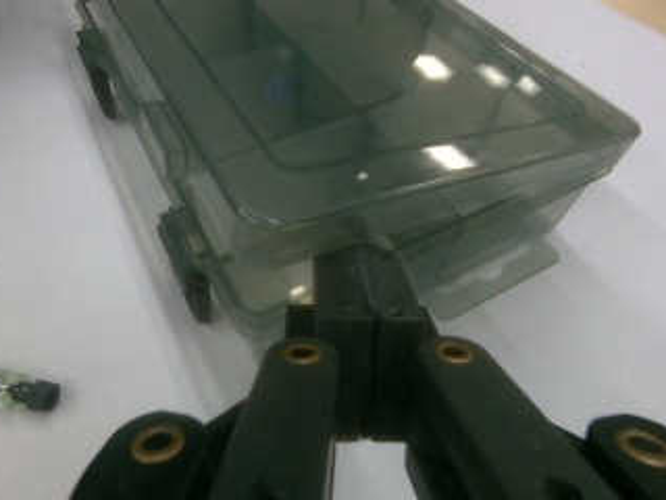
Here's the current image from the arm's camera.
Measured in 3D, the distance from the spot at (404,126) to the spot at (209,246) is seven centimetres.
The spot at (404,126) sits fourteen centimetres from the camera.
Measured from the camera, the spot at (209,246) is twelve centimetres away.
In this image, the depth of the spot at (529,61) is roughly seventeen centimetres.
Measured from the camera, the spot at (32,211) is seventeen centimetres away.
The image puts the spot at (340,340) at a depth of eight centimetres.
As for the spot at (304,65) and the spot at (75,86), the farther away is the spot at (75,86).
